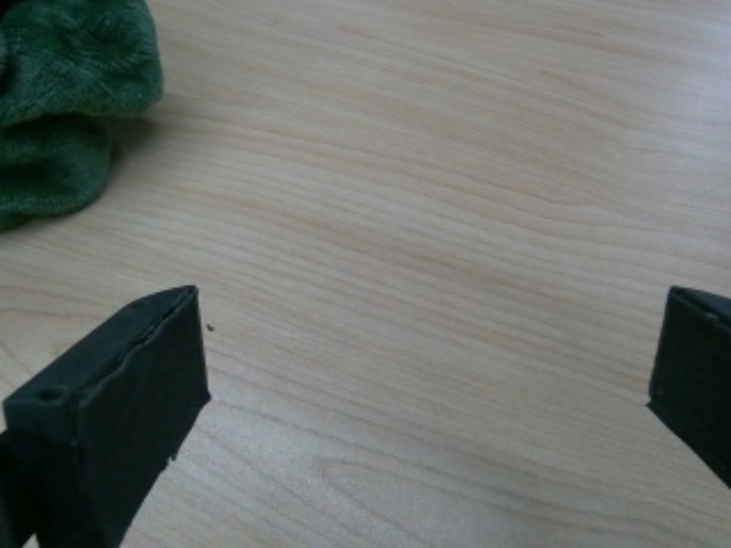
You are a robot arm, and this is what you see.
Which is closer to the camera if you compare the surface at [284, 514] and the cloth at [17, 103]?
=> The surface at [284, 514].
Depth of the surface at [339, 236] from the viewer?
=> Around 18.2 centimeters.
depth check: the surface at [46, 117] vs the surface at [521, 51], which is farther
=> The surface at [521, 51].
